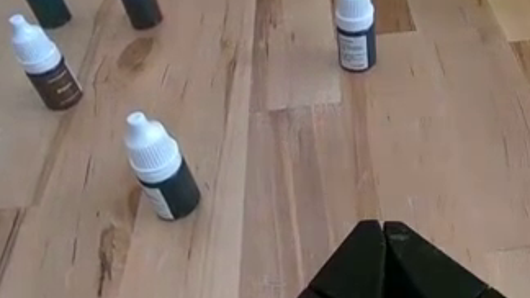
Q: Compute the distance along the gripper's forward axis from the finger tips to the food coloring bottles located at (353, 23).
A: 158 mm
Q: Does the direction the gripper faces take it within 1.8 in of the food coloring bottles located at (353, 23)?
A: yep
